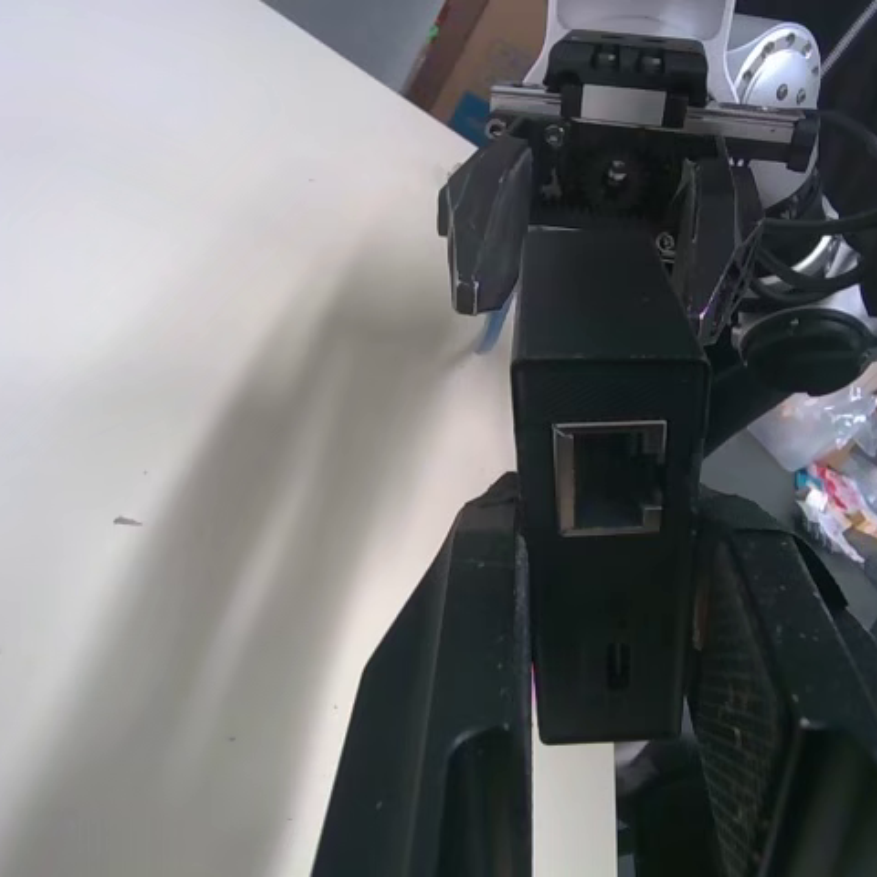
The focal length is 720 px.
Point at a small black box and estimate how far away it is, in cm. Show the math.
Location: (609, 373)
Edge pixels: (521, 486), (697, 486)
Apparent size = 697 - 521 = 176 px
Actual size ~ 1.9 cm
Distance from the camera = focal length * actual size / apparent size = 720 * 1.9 / 176 = 7.8 cm
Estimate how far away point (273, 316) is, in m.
0.292
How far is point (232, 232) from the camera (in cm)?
31.5
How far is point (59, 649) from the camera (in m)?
0.165
